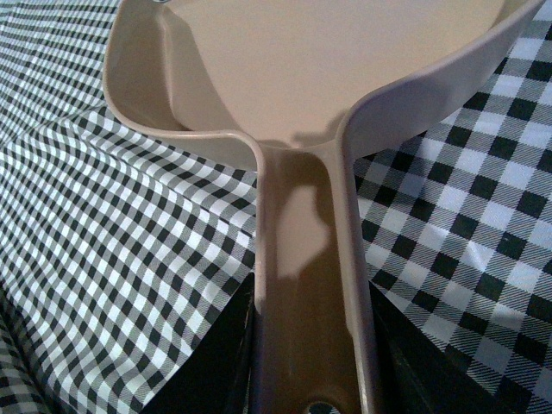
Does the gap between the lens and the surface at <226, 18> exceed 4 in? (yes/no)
yes
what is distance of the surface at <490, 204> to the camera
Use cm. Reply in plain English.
The camera sees the surface at <490, 204> at a depth of 16.2 cm.
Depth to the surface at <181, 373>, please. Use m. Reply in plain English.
The surface at <181, 373> has a depth from the camera of 0.065 m.
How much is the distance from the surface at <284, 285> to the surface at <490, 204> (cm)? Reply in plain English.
The segment joining the surface at <284, 285> and the surface at <490, 204> has a length of 12.2 cm.
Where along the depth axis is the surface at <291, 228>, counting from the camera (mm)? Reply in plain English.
The surface at <291, 228> sits 105 mm from the camera.
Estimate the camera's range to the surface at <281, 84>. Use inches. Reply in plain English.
From where the picture was taken, the surface at <281, 84> is about 7.9 in away.
